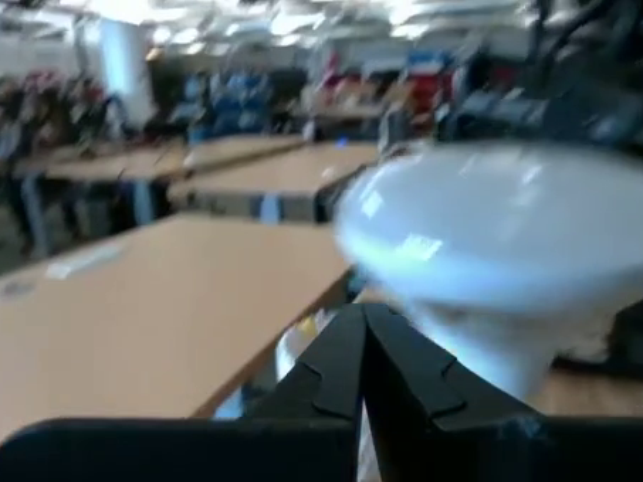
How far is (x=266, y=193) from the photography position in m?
2.031

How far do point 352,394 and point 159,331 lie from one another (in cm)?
76.8

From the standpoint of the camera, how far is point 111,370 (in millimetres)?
659

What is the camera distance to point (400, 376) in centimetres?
7.1

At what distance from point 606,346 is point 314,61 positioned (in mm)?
5237

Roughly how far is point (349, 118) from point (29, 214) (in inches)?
116.54

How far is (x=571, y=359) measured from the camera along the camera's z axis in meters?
0.580

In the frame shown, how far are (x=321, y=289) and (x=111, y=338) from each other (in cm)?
38.3

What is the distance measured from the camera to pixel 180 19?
5258 millimetres

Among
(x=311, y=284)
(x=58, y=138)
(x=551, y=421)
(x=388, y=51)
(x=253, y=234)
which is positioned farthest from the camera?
(x=388, y=51)

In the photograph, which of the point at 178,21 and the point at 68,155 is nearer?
the point at 68,155

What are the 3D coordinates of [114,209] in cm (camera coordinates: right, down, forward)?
(-143.3, -22.1, 318.4)

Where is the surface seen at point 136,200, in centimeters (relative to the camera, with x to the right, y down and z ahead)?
(-100.6, -22.1, 251.3)

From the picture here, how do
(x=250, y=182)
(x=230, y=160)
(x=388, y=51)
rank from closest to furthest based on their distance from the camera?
(x=250, y=182)
(x=230, y=160)
(x=388, y=51)

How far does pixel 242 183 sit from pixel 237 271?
1.250 m

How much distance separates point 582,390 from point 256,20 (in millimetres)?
5536

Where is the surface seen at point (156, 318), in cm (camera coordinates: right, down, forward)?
(-29.2, 13.7, 81.7)

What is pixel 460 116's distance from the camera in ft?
0.799

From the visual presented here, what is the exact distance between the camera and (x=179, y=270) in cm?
104.7

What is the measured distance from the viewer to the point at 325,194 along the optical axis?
2032 millimetres

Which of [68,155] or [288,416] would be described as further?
[68,155]

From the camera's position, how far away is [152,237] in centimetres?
131.9

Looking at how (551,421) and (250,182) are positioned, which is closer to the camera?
(551,421)
